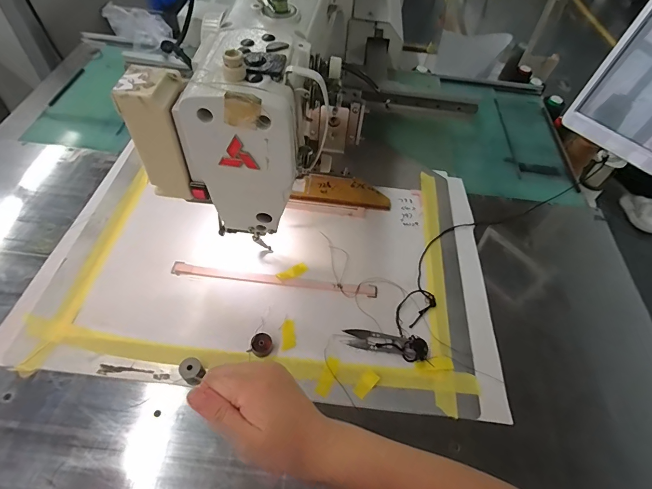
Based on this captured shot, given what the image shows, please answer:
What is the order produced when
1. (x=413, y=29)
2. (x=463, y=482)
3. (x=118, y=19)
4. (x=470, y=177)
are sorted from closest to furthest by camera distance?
(x=463, y=482)
(x=470, y=177)
(x=118, y=19)
(x=413, y=29)

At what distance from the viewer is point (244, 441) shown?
26.3cm

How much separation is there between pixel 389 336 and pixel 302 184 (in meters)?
0.276

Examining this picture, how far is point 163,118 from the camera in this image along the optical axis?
1.064ft

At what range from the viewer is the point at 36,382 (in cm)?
40.2

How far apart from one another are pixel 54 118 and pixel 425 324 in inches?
29.94

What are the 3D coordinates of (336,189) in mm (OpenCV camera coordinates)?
(18, -88, 596)

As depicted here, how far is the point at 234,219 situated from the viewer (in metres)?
0.435

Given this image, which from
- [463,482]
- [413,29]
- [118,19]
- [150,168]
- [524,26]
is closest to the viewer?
[463,482]

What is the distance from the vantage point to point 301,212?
1.832 feet

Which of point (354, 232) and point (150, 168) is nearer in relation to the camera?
point (150, 168)

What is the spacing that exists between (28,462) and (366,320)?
0.375m

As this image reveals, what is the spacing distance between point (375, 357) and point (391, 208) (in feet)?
0.799

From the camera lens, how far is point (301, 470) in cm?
27.0

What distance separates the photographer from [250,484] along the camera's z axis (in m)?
0.361

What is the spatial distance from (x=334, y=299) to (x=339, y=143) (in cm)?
27.5

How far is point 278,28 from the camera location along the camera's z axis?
37.7cm

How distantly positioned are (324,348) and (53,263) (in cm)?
37.0

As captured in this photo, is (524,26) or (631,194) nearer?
(524,26)

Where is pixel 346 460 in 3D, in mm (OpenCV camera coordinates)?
(16, 162, 277)

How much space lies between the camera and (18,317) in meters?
0.440

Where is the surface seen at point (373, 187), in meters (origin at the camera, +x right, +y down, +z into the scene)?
(0.077, -0.094, 0.604)

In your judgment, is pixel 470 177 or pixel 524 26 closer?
pixel 470 177
